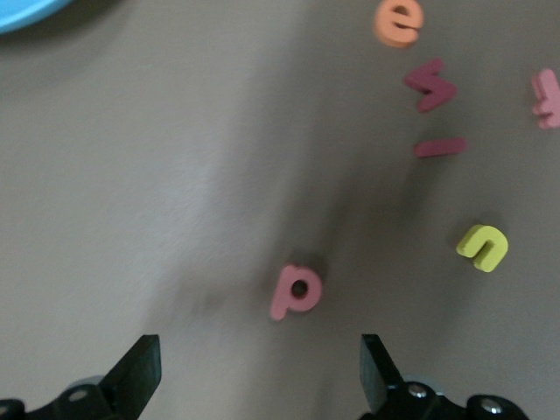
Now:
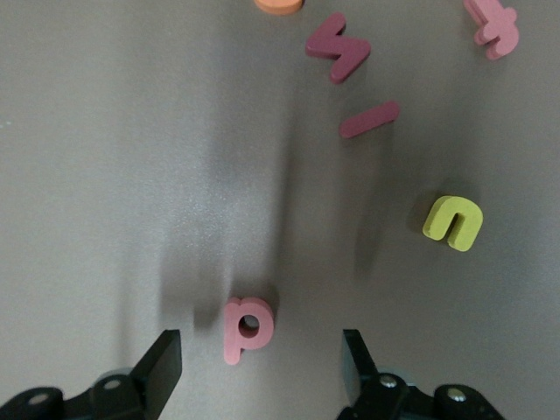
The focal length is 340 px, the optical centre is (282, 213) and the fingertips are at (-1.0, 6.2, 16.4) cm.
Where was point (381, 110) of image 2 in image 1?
[450, 143]
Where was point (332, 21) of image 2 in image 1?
[433, 63]
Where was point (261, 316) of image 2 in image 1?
[312, 284]
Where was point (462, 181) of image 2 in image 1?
[498, 216]
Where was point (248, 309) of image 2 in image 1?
[303, 275]
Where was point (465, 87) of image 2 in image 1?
[517, 143]
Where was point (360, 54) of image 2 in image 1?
[446, 95]
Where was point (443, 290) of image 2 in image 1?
[461, 300]
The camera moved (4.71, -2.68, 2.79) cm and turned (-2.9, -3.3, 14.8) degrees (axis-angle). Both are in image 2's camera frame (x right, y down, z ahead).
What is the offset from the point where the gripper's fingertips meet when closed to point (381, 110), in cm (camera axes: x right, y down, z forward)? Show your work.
Same point in image 1: (450, 143)
Lens distortion: small
Without the rotation = (450, 143) rotated by (2.9, 3.3, -14.8) degrees = (451, 77)
Disparity in x = 451 - 381 = 70 px
Pixels from centre = 451 - 282 = 169 px
Depth = (focal length * move right - pixels from centre * move ahead) / disparity = (340 * 4.71 - 169 * 2.79) / 70 = (1601.4 - 471.51) / 70 = 1129.89 / 70 = 16.1 cm
Right of the camera = (x - centre x) * depth / focal length = (381 - 282) * 16.1 / 340 = 4.7 cm
Down from the camera = (y - centre y) * depth / focal length = (110 - 213) * 16.1 / 340 = -4.9 cm
Offset = (right, down, depth) - fingertips = (4.7, -4.9, 16.1) - (-1.0, 6.2, 16.4) = (5.7, -11.1, -0.3) cm
Would the fingertips close on that exact spot? no
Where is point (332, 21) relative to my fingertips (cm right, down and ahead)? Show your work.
Same point in image 1: (433, 63)
Lens distortion: small
Without the rotation = (433, 63) rotated by (2.9, 3.3, -14.8) degrees = (413, 0)
Disparity in x = 413 - 332 = 81 px
Pixels from centre = 413 - 282 = 131 px
Depth = (focal length * move right - pixels from centre * move ahead) / disparity = (340 * 4.71 - 131 * 2.79) / 81 = (1601.4 - 365.49) / 81 = 1235.91 / 81 = 15.3 cm
Right of the camera = (x - centre x) * depth / focal length = (332 - 282) * 15.3 / 340 = 2.2 cm
Down from the camera = (y - centre y) * depth / focal length = (21 - 213) * 15.3 / 340 = -8.6 cm
Offset = (right, down, depth) - fingertips = (2.2, -8.6, 15.3) - (-1.0, 6.2, 16.4) = (3.2, -14.8, -1.1) cm
Would the fingertips close on that exact spot? no
